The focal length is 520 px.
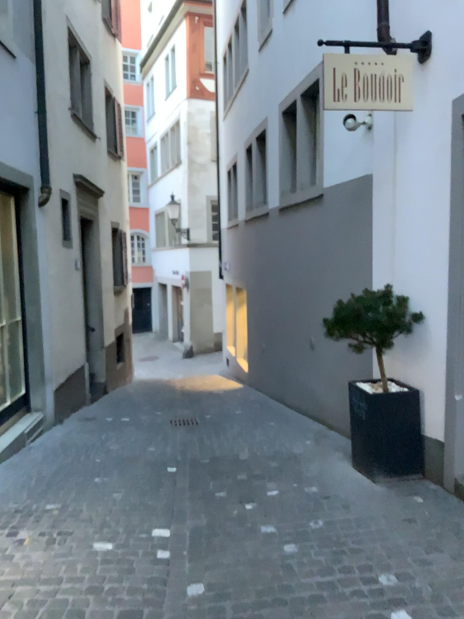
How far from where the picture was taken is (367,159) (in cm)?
439

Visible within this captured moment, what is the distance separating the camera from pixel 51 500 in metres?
3.77

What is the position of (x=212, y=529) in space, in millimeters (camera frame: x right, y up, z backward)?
(-116, -1434, -3279)

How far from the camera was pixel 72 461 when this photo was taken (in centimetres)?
477

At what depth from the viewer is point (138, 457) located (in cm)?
497

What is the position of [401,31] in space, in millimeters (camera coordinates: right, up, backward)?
(1368, 2179, -4168)

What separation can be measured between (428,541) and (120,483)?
7.78 ft

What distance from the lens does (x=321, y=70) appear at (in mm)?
3840

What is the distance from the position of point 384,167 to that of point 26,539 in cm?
390

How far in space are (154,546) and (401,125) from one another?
3.65 m

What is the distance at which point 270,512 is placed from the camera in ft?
11.5

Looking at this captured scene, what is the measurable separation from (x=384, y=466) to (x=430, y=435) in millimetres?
431

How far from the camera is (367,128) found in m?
4.00

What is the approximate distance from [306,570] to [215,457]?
2.35 metres

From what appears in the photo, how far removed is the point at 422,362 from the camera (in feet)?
13.3

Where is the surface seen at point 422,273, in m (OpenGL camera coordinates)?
(1.49, 0.23, -4.03)

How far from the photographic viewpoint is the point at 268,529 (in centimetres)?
323

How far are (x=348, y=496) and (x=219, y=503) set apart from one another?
930mm
